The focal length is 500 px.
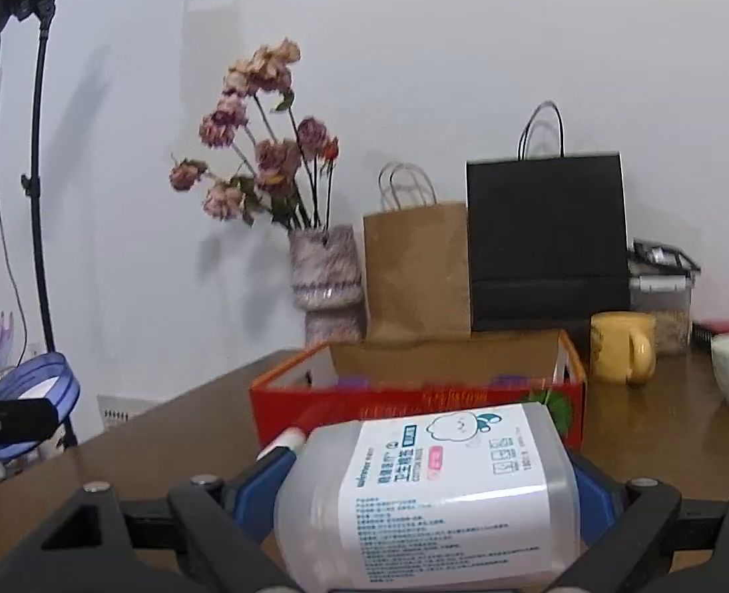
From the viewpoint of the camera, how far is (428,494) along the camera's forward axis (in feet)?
0.33

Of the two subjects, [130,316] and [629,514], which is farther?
[130,316]

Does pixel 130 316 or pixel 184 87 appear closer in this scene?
pixel 184 87

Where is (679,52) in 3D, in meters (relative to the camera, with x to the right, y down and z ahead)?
(0.538, -0.453, 0.673)

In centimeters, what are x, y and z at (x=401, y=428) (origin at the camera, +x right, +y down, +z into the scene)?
(1.0, 3.6, 13.1)

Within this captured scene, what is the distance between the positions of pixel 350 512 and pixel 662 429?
44.0 centimetres

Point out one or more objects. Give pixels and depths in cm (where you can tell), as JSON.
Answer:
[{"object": "clear plastic jar", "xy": [431, 504]}, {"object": "yellow mug", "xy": [621, 348], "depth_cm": 57.1}]

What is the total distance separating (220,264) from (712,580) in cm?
113.1

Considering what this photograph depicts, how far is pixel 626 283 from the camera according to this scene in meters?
0.67

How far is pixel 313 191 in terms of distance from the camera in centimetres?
84.6

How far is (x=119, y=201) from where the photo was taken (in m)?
1.22

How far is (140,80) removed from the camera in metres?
1.16

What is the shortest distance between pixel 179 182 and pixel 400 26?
1.714ft

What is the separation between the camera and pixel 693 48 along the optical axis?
660mm

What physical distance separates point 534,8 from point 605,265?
0.50 meters

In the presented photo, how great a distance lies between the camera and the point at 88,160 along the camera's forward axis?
126.7cm

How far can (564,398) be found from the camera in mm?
394
